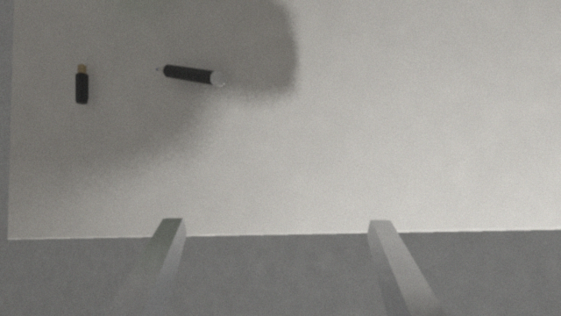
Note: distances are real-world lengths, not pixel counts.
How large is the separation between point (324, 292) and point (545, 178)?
45.24 inches

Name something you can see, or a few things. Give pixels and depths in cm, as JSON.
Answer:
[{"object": "plug", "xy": [81, 85], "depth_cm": 41.3}, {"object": "marker", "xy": [193, 75], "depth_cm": 31.6}]

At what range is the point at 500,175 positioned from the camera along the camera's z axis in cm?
20.2

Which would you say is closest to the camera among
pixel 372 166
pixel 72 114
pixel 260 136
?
pixel 372 166

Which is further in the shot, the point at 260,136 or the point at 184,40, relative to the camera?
the point at 184,40

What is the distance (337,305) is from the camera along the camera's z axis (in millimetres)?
1201

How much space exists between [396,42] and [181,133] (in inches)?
8.64

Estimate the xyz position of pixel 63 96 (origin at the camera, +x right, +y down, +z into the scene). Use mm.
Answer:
(-298, -85, 450)

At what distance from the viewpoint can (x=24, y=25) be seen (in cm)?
52.1

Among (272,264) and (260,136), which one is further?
(272,264)

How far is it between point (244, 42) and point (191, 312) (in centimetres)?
153.1

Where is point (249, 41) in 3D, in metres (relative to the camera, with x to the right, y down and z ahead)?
(-0.029, -0.108, 0.303)

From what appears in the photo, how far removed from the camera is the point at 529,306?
0.93m

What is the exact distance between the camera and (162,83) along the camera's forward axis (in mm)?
356

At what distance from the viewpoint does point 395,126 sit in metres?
0.23

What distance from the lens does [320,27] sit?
269mm

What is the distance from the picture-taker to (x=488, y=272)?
3.239 ft
